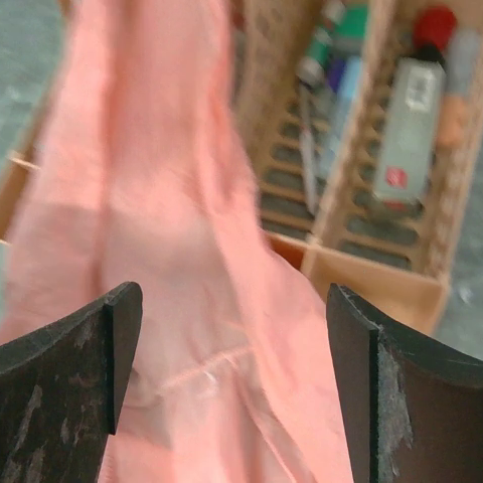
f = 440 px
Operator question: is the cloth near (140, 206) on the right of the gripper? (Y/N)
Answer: N
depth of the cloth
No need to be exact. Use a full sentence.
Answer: The cloth has a depth from the camera of 281 millimetres.
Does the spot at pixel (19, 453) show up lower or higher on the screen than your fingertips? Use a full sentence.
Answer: The spot at pixel (19, 453) is lower in the photo.
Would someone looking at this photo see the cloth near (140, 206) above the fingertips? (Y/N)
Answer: Y.
